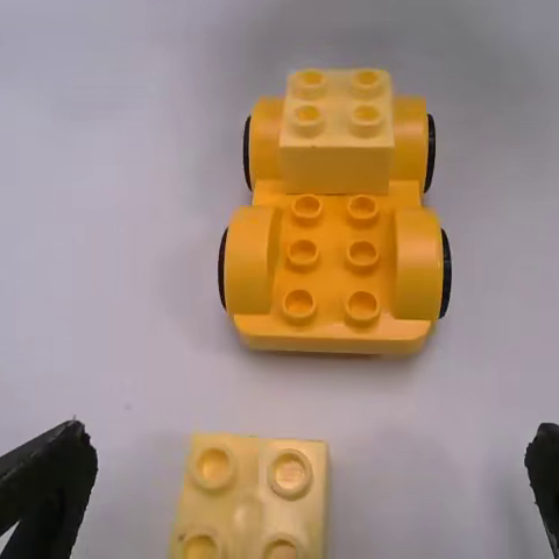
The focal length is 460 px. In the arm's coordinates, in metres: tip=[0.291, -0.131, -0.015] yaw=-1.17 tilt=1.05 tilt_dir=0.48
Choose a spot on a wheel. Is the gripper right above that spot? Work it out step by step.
Wheel: at (431, 122)
Going straight down, the gripper lands at: (311, 455)
Gap right in the image ~ 0.040 m
Gap up in the image ~ 0.099 m
Image right, in the arm's axes = (cos(yaw), sin(yaw)) = (cos(-1.17), sin(-1.17)) = (0.390, -0.921)
Image up, in the arm's axes = (-sin(yaw), cos(yaw)) = (0.921, 0.390)
Move = gap right * image right + gap up * image up = 0.040 * (0.390, -0.921) + 0.099 * (0.921, 0.390) = (0.107, 0.002) m
Goal = tip + move = (0.291, -0.131) + (0.107, 0.002) = (0.398, -0.129) m
Length of the move = sqrt(0.107**2 + 0.002**2) = 0.107 m
Lined up (within 0.02 m)? 0.107 >= 0.02, so no
